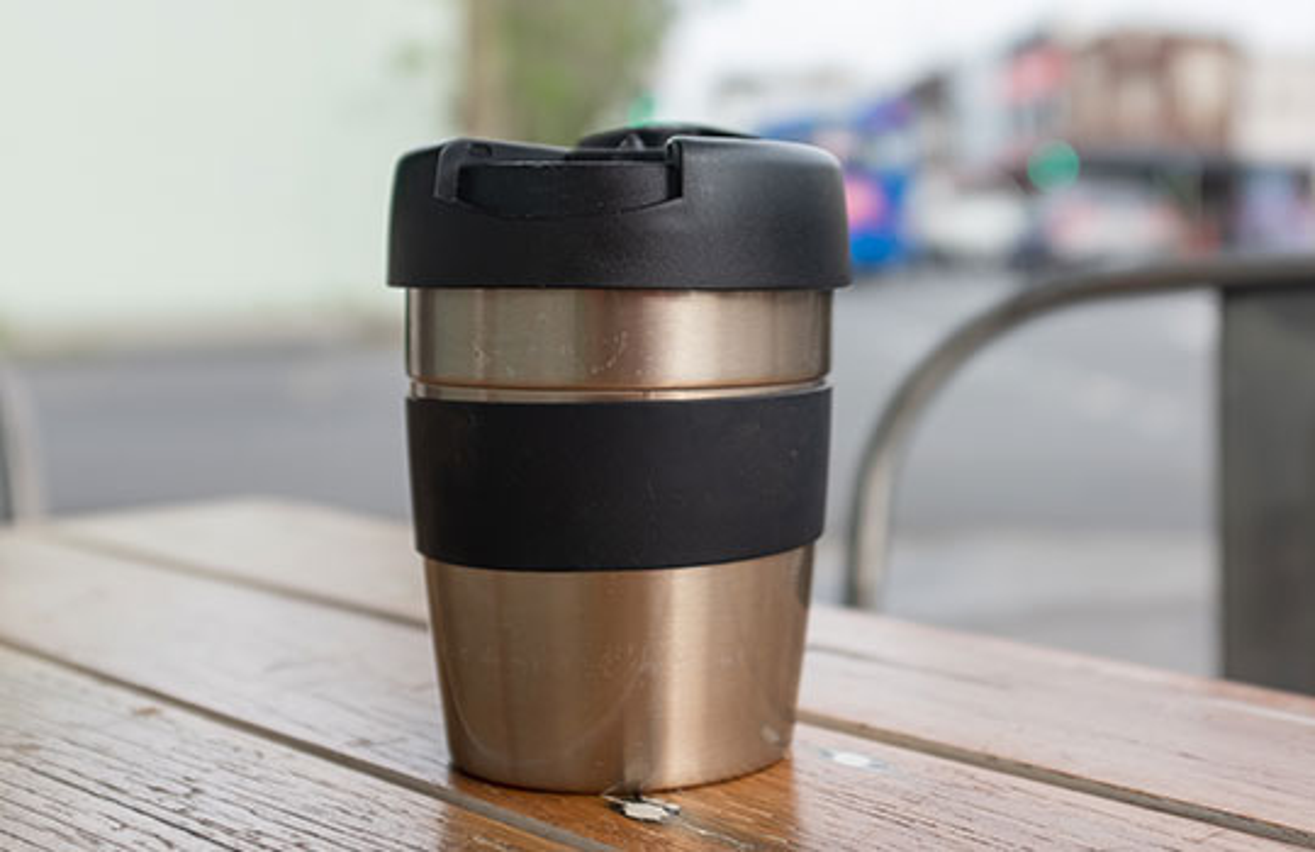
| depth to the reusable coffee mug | 48 cm |
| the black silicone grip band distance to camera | 48 cm |
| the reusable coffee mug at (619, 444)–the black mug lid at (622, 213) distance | 4 cm |
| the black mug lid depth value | 47 cm |
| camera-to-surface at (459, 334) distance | 49 cm |
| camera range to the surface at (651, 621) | 49 cm |
